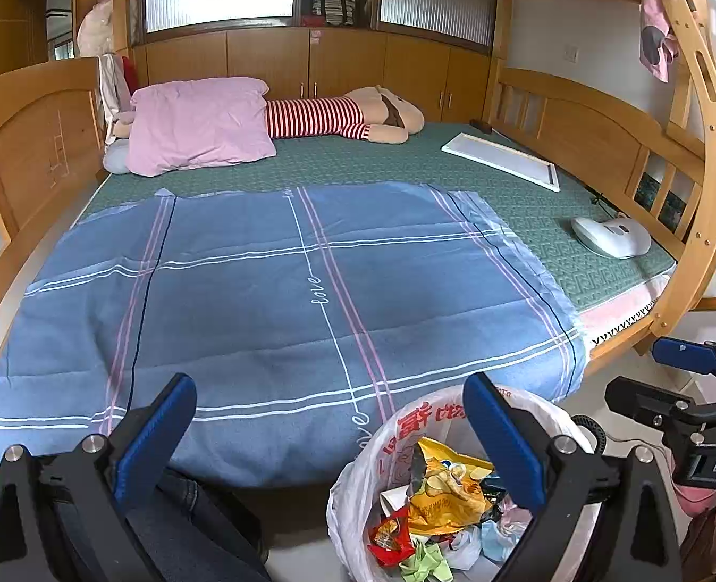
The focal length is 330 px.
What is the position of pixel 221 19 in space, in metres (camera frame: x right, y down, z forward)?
(-0.596, -1.265, 1.024)

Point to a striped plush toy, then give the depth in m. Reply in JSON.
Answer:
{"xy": [342, 115], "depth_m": 1.156}

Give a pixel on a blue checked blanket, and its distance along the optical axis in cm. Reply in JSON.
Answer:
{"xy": [288, 288], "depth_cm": 51.8}

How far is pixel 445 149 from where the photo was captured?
3.874ft

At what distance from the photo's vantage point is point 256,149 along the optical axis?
940 millimetres

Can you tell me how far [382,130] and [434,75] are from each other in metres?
0.69

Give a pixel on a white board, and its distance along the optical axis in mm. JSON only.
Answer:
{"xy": [501, 160], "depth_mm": 1187}

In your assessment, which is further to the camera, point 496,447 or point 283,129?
point 283,129

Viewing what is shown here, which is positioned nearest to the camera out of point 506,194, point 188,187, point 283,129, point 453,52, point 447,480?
point 447,480

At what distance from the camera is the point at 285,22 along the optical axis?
1135 millimetres

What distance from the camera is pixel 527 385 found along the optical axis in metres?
0.44

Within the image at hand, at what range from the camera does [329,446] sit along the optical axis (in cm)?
34.7

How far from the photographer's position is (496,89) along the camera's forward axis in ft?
5.03

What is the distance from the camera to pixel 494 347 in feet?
1.54

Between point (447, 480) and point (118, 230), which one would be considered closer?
point (447, 480)

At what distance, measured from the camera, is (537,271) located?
62.9 centimetres

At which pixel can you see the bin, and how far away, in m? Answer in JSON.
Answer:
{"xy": [369, 452], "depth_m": 0.304}

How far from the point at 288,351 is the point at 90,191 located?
938mm

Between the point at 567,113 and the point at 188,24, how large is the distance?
1.81 m

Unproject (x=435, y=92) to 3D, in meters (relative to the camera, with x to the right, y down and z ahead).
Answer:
(0.453, -1.083, 1.534)

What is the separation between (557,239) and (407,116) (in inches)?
32.23

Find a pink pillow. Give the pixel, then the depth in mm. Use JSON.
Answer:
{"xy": [198, 122], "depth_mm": 872}
